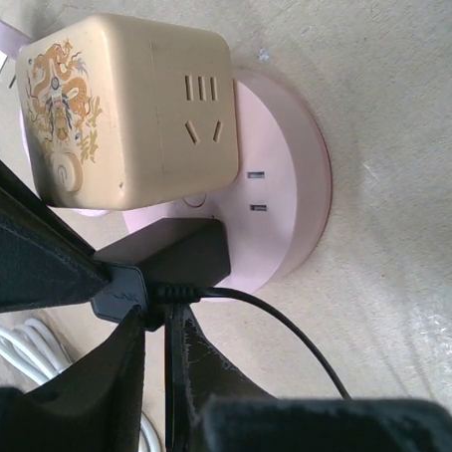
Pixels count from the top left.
Prompt: Would the centre of the photo get closer to the cream cube adapter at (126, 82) if the cream cube adapter were nudged slightly rightward?
Response: yes

Prompt: Using the usual image convention with the origin at the top-left corner, which has a smaller row index: the round pink power strip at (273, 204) or the cream cube adapter?
Response: the cream cube adapter

Prompt: Which way in the image should the round pink power strip be dragged so it ends up nearer the cream cube adapter, left or right?
Response: left

